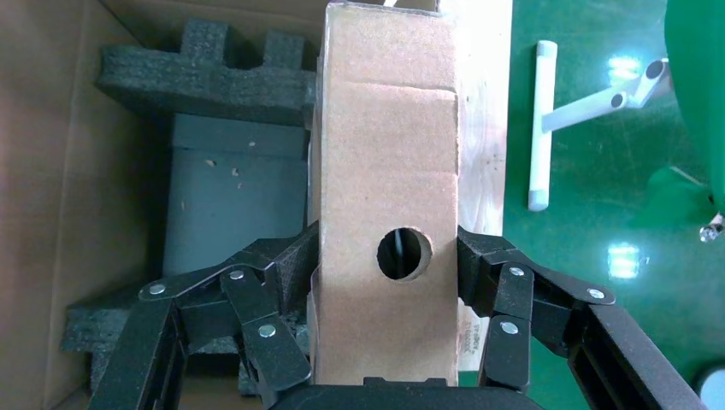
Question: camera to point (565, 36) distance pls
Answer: 114.1 cm

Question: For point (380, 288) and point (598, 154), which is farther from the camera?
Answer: point (598, 154)

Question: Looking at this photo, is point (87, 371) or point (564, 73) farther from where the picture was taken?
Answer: point (564, 73)

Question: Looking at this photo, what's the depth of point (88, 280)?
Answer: 37.1 cm

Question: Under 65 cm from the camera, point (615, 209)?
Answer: no

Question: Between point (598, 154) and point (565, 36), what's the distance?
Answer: 38.3 cm

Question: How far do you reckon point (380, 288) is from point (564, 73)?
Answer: 126.8 cm

